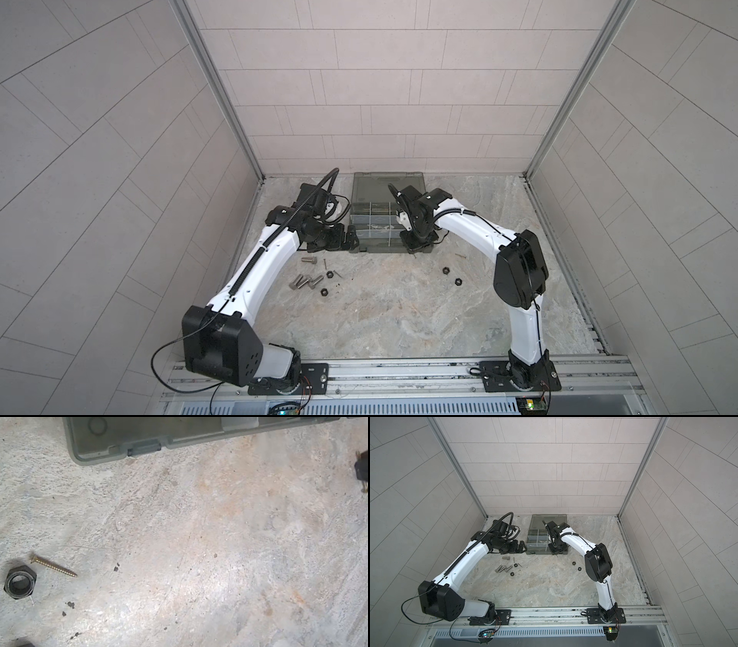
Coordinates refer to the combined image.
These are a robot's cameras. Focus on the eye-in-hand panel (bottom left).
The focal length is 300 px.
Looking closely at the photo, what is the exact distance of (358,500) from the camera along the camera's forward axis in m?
0.382

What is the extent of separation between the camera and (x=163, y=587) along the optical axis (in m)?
0.293

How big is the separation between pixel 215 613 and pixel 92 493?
0.169m

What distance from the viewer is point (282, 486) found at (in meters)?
0.331

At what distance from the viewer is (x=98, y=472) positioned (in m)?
0.250

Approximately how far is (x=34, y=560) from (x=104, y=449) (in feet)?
0.328

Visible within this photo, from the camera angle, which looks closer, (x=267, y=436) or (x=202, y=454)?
(x=202, y=454)

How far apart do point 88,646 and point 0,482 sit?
149mm

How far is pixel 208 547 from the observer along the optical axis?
306 mm

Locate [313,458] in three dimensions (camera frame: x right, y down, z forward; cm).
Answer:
(14.6, -7.9, 34.2)

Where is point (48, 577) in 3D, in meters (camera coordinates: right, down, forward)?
(-0.112, 0.034, 0.250)

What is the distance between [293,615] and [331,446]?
0.189 metres

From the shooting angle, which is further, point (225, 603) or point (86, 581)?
point (225, 603)

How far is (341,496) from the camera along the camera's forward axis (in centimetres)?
36.8

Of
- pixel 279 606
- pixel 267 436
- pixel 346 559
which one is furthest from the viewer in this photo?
pixel 346 559

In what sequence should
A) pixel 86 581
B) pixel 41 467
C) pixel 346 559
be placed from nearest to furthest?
1. pixel 41 467
2. pixel 86 581
3. pixel 346 559

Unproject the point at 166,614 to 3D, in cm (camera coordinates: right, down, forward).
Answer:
(-1.8, 7.3, 30.0)

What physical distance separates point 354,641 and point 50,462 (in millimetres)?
418

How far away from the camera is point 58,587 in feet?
0.834

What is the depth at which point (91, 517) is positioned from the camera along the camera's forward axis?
25.5 cm

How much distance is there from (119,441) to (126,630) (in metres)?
0.160

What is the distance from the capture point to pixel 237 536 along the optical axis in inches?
12.52

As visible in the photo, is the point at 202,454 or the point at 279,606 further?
the point at 279,606
